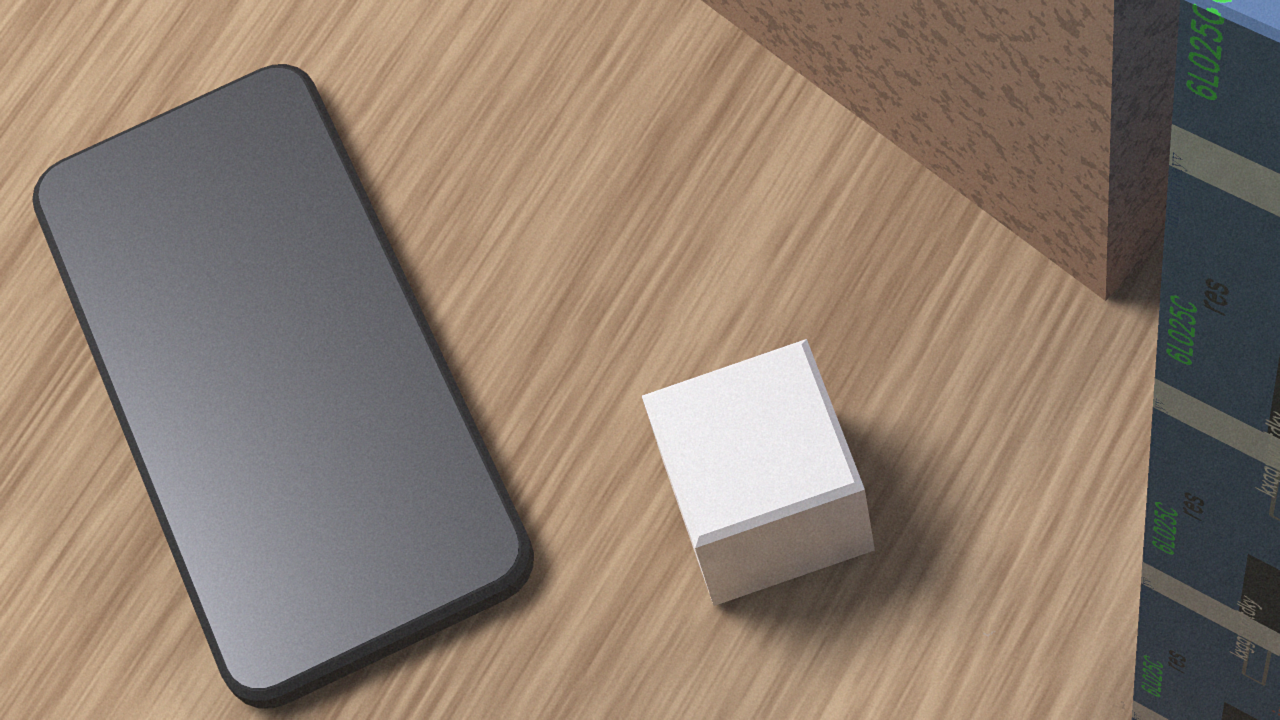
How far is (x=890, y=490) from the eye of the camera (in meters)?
0.563

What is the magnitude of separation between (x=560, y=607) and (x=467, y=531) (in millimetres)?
24

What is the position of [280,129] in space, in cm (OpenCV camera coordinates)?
(-8.0, -5.1, 61.2)

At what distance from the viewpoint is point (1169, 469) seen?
0.373 metres

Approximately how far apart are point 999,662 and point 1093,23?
13.3 cm

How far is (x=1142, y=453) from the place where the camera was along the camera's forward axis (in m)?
0.559

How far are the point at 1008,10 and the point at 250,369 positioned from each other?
0.182m

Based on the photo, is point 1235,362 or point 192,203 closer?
point 1235,362

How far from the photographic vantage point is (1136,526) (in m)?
0.552

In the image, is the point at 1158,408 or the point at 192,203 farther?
the point at 192,203

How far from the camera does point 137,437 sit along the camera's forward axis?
583 millimetres

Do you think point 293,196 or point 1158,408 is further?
point 293,196

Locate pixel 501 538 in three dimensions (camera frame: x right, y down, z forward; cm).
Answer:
(-2.8, 3.6, 56.1)

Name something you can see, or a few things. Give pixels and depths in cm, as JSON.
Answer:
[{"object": "block", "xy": [761, 472], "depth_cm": 53.1}]

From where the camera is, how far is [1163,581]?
0.410 m

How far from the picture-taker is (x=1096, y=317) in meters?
0.574

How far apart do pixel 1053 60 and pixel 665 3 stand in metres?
0.136

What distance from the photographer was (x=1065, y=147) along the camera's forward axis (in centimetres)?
53.3
